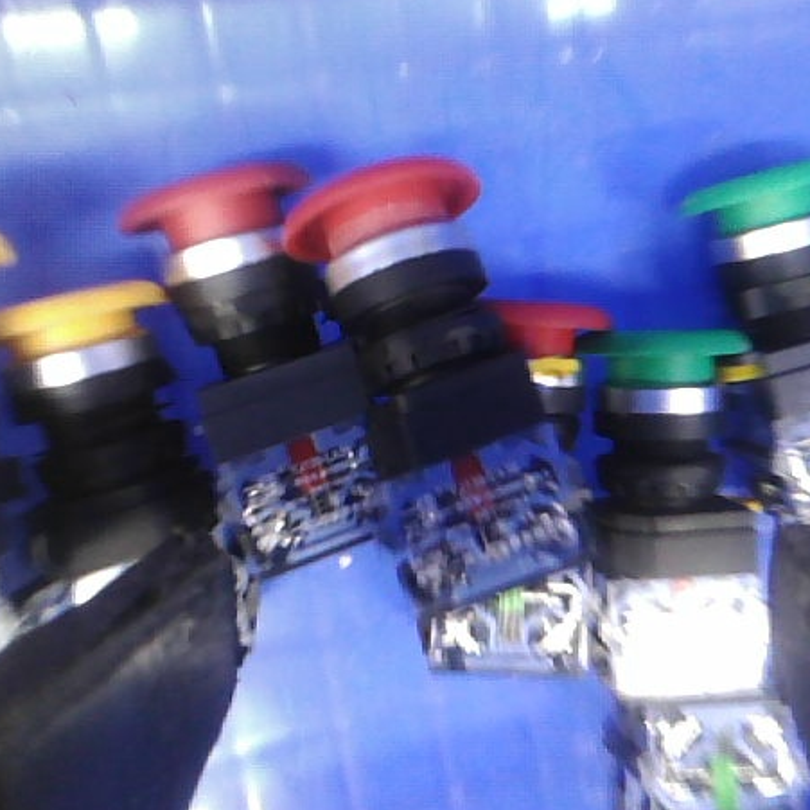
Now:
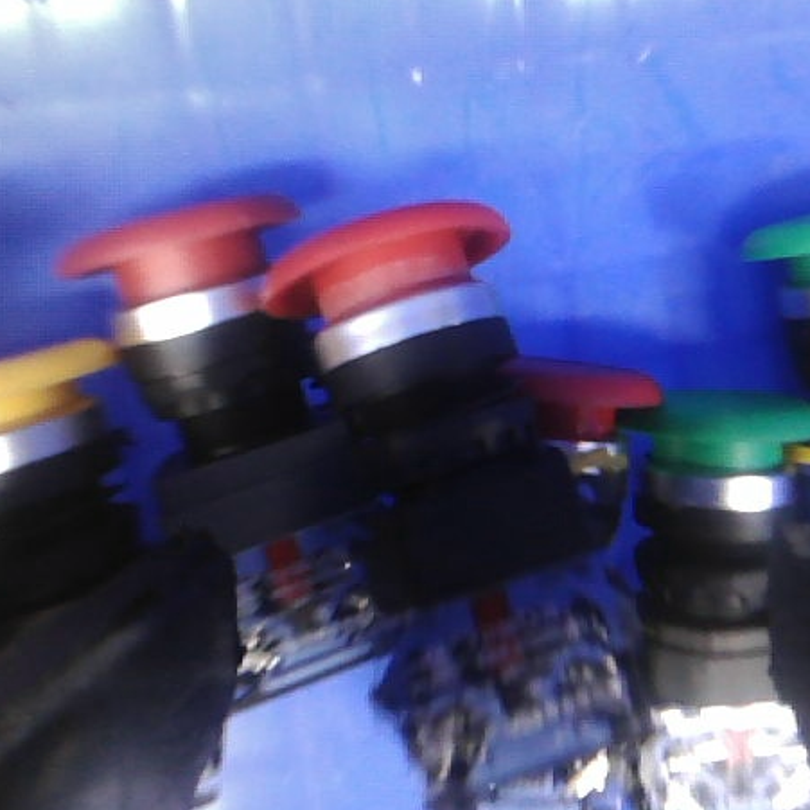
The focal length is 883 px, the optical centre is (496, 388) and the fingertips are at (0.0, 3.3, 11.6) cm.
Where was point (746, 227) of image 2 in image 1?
[682, 192]
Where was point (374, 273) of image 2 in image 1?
[370, 214]
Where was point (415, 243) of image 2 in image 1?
[403, 189]
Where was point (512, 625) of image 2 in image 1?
[483, 479]
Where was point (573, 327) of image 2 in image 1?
[542, 279]
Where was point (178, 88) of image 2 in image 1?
[210, 84]
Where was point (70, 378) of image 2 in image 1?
[130, 307]
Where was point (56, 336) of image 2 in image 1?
[116, 277]
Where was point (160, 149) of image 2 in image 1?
[195, 134]
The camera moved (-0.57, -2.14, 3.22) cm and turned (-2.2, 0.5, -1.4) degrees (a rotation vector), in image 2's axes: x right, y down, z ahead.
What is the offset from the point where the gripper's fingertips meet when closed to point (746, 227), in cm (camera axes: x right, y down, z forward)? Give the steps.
In image 1: (682, 192)
Lens distortion: small
Corrected for the turn = (682, 192) rotated by (2.2, -0.5, 1.4) degrees = (681, 161)
Disparity in y = 161 − 227 = -66 px
Pixels from centre = 161 − 388 = -227 px
Depth = (focal length × move down − pixels from centre × move ahead) / disparity = (883 × (-2.14) − (-227) × 3.22) / (-66) = (-1889.62 − (-730.94)) / (-66) = -1158.68 / (-66) = 17.6 cm
Right of the camera = (x − centre x) × depth / focal length = (746 − 496) × 17.6 / 883 = 5.0 cm
Down from the camera = (y − centre y) × depth / focal length = (227 − 388) × 17.6 / 883 = -3.2 cm
From the fingertips = (right, down, depth) − fingertips = (5.0, -3.2, 17.6) − (0.0, 3.3, 11.6) = (5.0, -6.5, 6.0) cm
Between the fingers? no
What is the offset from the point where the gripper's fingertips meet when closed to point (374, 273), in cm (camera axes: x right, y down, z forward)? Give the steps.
In image 1: (370, 214)
Lens distortion: small
Corrected for the turn = (370, 214) rotated by (2.2, -0.5, 1.4) degrees = (366, 175)
Disparity in y = 175 − 273 = -98 px
Pixels from centre = 175 − 388 = -213 px
Depth = (focal length × move down − pixels from centre × move ahead) / disparity = (883 × (-2.14) − (-213) × 3.22) / (-98) = (-1889.62 − (-685.86)) / (-98) = -1203.76 / (-98) = 12.3 cm
Right of the camera = (x − centre x) × depth / focal length = (374 − 496) × 12.3 / 883 = -1.7 cm
Down from the camera = (y − centre y) × depth / focal length = (273 − 388) × 12.3 / 883 = -1.6 cm
From the fingertips = (right, down, depth) − fingertips = (-1.7, -1.6, 12.3) − (0.0, 3.3, 11.6) = (-1.7, -4.9, 0.7) cm
Between the fingers? no
